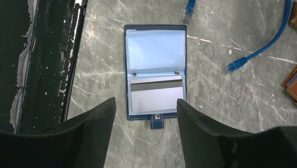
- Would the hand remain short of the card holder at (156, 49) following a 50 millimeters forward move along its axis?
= yes
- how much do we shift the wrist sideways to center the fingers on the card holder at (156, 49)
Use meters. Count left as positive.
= -0.013
